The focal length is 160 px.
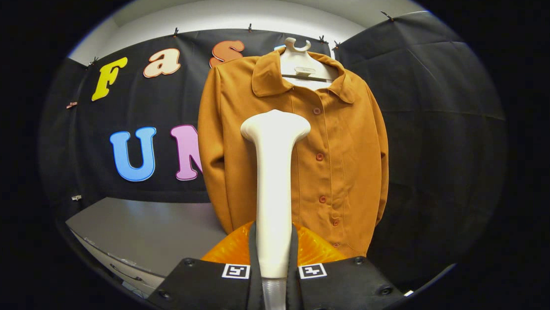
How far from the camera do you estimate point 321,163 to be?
309 millimetres

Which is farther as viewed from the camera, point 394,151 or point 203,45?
point 203,45

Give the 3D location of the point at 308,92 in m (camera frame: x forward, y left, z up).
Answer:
(0.283, -0.065, 0.137)

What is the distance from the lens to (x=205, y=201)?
0.773 m

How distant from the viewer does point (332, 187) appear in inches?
12.35

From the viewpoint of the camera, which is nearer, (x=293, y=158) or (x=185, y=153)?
(x=293, y=158)

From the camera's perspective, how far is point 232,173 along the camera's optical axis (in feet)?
0.889

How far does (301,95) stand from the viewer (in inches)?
11.47

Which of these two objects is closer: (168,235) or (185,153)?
(168,235)

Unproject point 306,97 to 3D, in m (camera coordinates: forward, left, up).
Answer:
(0.293, -0.062, 0.127)

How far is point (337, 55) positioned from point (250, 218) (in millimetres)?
1398

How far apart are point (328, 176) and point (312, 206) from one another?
75 millimetres

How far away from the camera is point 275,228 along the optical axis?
4.23 inches

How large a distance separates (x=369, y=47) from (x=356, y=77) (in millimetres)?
701

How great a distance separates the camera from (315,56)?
1.109 feet

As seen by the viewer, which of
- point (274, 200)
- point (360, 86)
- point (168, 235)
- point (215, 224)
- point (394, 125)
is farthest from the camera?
point (394, 125)

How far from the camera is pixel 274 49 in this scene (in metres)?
0.850

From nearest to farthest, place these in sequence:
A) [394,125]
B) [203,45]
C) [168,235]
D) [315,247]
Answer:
[315,247]
[168,235]
[394,125]
[203,45]

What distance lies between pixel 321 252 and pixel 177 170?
823 millimetres

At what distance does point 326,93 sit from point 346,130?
0.101 m

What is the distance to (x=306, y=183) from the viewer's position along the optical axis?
0.991ft

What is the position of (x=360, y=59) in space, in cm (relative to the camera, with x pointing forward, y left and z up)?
(76.7, -56.1, 71.5)

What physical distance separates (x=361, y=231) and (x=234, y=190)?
33.6 centimetres
